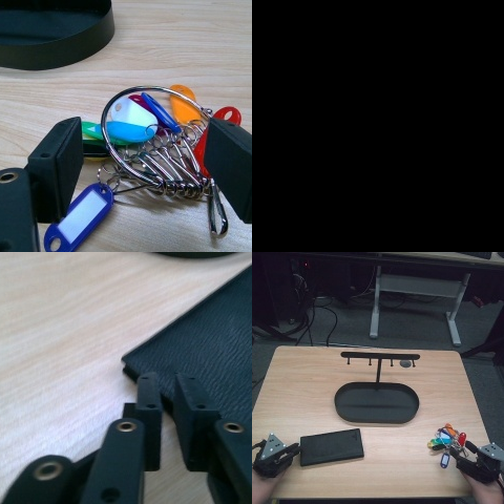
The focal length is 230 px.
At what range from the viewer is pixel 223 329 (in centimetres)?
15.3

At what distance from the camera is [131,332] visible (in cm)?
16.6

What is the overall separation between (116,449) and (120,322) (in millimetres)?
127

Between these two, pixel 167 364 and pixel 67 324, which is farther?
pixel 67 324

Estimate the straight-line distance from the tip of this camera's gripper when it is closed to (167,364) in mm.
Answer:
25

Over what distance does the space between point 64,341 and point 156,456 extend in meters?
0.116

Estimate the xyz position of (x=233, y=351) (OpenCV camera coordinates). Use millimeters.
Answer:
(67, -17, 136)

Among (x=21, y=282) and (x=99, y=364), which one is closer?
(x=99, y=364)

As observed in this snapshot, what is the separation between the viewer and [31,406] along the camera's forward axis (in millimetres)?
138

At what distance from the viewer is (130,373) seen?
0.137m

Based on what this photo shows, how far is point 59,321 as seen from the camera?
0.177 m

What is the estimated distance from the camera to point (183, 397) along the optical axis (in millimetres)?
85

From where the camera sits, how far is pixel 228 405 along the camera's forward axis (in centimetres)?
10.7

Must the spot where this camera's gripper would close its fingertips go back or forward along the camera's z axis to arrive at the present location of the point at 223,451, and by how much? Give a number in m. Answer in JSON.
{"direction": "back", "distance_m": 0.051}

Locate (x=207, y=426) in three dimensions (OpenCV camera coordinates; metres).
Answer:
(0.027, 0.016, 0.074)

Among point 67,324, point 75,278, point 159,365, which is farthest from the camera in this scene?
point 75,278

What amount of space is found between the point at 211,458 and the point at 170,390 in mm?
49

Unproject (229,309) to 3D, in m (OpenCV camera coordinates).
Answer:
(0.077, -0.051, 0.164)

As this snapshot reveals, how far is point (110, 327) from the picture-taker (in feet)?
0.561

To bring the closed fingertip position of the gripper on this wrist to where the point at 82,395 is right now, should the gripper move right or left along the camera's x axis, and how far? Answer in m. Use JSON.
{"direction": "left", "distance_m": 0.044}

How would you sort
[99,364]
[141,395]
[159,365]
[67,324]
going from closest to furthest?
1. [141,395]
2. [159,365]
3. [99,364]
4. [67,324]

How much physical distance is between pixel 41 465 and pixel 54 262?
219mm

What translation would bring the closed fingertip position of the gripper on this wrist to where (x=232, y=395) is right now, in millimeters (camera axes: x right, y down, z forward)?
(35, 1, -1)

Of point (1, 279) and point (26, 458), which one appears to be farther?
point (1, 279)

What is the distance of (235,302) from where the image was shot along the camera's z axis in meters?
0.168

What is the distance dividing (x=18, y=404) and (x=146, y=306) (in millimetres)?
116

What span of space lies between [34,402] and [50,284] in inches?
4.68
